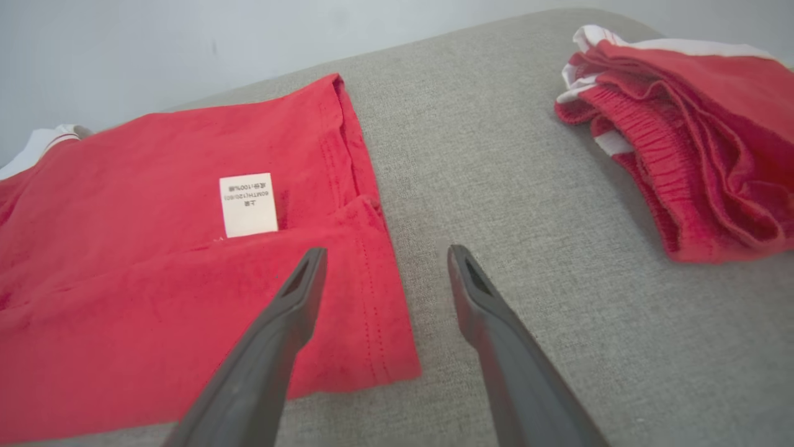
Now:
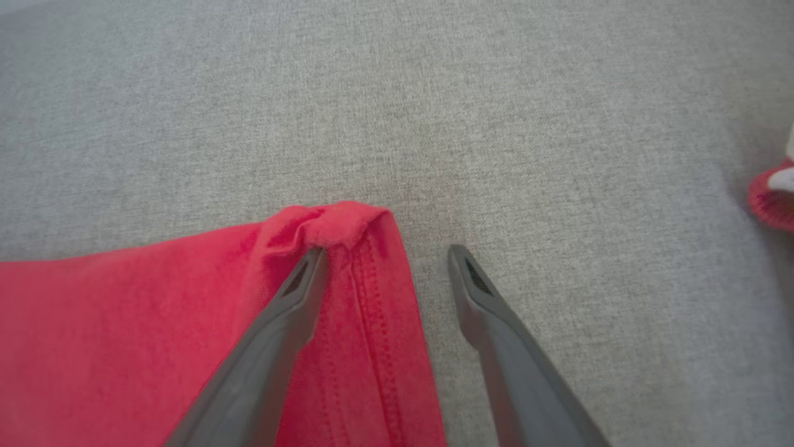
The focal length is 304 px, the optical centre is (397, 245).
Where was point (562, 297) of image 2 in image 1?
[460, 169]
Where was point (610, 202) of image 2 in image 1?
[482, 131]
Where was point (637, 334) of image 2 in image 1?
[504, 178]
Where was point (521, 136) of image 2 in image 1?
[434, 115]
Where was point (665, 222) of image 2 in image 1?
[513, 134]
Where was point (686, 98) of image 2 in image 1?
[523, 88]
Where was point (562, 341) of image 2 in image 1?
[462, 186]
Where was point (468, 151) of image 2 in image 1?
[406, 124]
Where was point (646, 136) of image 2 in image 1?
[500, 105]
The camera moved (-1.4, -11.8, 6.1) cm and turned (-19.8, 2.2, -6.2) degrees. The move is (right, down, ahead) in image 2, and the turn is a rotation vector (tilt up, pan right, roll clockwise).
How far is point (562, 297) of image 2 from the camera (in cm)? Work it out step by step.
In image 1: (460, 169)
Lens distortion: small
Corrected for the turn = (460, 169) rotated by (19.8, -2.2, 6.2) degrees = (472, 51)
Disparity in y = 51 - 297 = -246 px
Pixels from centre = 51 - 245 = -194 px
Depth = (focal length · move down - pixels from centre · move ahead) / disparity = (304 · (-11.8) - (-194) · 6.1) / (-246) = (-3587.2 - (-1183.4)) / (-246) = -2403.8 / (-246) = 9.8 cm
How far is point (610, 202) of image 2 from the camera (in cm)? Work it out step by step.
In image 1: (482, 131)
Lens distortion: small
Corrected for the turn = (482, 131) rotated by (19.8, -2.2, 6.2) degrees = (507, 2)
Disparity in y = 2 - 202 = -200 px
Pixels from centre = 2 - 245 = -243 px
Depth = (focal length · move down - pixels from centre · move ahead) / disparity = (304 · (-11.8) - (-243) · 6.1) / (-200) = (-3587.2 - (-1482.3)) / (-200) = -2104.9 / (-200) = 10.5 cm
